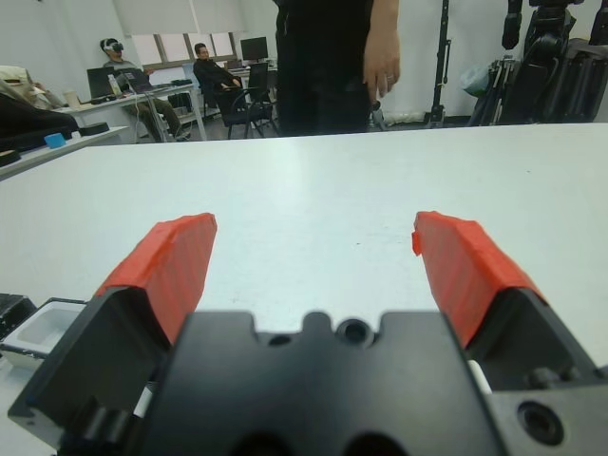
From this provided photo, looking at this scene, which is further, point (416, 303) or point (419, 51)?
point (419, 51)

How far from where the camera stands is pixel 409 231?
0.284 m

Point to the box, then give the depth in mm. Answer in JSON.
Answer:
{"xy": [32, 332], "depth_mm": 197}

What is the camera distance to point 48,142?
91.5cm

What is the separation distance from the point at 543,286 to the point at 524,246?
0.174ft

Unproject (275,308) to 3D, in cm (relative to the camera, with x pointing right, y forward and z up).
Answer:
(-2.8, 21.4, -4.7)

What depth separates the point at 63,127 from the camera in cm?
104.9

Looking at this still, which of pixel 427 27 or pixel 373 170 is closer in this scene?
pixel 373 170

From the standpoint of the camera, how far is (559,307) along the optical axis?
0.185 metres

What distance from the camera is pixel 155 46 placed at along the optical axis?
11.440ft

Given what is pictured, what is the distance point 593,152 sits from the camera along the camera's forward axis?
414 mm

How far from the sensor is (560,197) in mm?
308

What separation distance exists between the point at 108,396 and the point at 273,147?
63.7 cm

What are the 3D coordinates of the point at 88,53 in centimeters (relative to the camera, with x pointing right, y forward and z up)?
(-229.1, 281.8, 196.5)

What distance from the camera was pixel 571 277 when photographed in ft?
0.677

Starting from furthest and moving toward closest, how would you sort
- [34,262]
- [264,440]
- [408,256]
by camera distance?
1. [34,262]
2. [408,256]
3. [264,440]

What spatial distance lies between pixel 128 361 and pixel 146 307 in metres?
0.015

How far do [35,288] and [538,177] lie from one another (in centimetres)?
58.1
